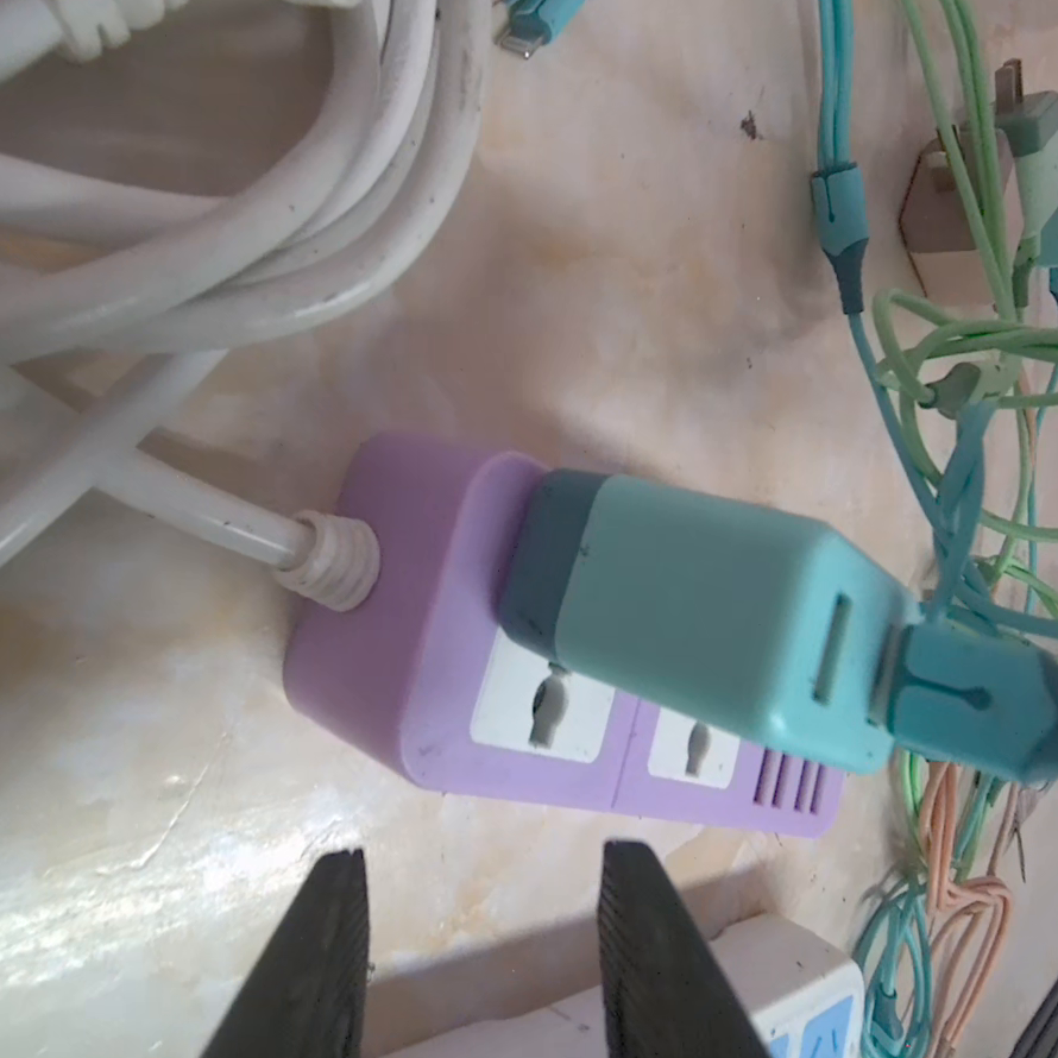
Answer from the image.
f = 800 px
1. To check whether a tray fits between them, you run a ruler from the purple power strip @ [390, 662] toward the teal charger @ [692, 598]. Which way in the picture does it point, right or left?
right
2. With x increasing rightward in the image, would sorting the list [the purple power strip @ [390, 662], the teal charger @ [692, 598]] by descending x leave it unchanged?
no
